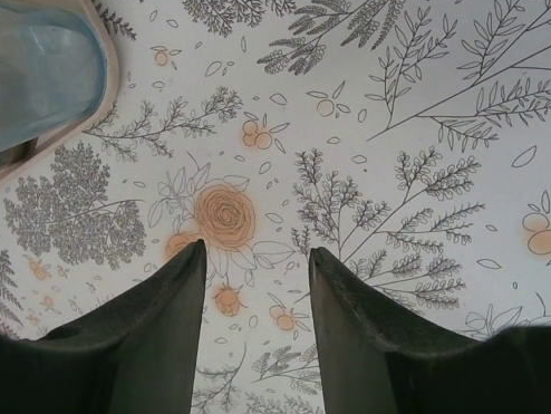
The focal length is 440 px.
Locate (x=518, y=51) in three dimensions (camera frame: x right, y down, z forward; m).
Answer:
(0.096, -0.061, 0.173)

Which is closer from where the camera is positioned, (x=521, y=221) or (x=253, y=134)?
(x=521, y=221)

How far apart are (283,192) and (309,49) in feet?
0.238

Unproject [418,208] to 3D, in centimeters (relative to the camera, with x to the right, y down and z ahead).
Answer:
(6.7, 0.0, 20.8)

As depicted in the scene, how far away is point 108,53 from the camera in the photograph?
9.12 inches

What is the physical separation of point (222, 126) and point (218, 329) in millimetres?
131

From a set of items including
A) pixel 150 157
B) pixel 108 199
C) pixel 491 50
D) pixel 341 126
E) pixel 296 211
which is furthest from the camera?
pixel 108 199

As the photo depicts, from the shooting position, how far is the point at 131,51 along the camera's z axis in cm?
23.8

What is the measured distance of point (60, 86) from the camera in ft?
0.730

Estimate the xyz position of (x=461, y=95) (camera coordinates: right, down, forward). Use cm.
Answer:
(7.8, -4.7, 18.6)

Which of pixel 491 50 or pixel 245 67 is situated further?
pixel 245 67

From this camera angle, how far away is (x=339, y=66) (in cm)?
20.0

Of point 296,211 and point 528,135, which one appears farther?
point 296,211

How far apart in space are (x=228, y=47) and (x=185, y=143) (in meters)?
0.058

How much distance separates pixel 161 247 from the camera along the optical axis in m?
0.276

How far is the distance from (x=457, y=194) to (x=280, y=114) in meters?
0.091

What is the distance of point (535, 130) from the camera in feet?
0.591

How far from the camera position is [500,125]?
0.184m

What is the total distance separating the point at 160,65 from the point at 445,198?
0.528ft

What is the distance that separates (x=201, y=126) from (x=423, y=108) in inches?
4.48

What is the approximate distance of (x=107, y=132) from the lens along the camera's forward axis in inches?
10.34

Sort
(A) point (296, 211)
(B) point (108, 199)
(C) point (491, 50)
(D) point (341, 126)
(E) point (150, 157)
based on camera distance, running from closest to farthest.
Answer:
(C) point (491, 50)
(D) point (341, 126)
(A) point (296, 211)
(E) point (150, 157)
(B) point (108, 199)

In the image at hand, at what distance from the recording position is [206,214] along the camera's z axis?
25.5 centimetres
